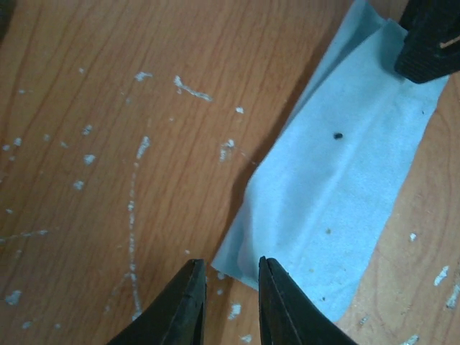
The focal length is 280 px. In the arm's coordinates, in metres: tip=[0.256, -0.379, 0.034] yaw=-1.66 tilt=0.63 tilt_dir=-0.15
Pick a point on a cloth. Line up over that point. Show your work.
Cloth: at (321, 193)
Going straight down, the gripper lands at: (229, 267)
Gap right in the image ≈ 0.037 m
Gap up in the image ≈ 0.030 m
Image right, in the arm's axes = (cos(yaw), sin(yaw)) = (cos(-1.66), sin(-1.66)) = (-0.089, -0.996)
Image up, in the arm's axes = (-sin(yaw), cos(yaw)) = (0.996, -0.089)
Move = gap right × image right + gap up × image up = 0.037 × (-0.089, -0.996) + 0.030 × (0.996, -0.089) = (0.027, -0.040) m
New position = tip + move = (0.256, -0.379) + (0.027, -0.040) = (0.283, -0.419) m
Distance to move = √(0.027² + (-0.040)²) = 0.048 m
Already lined up (within 0.02 m)? 0.048 ≥ 0.02, so no
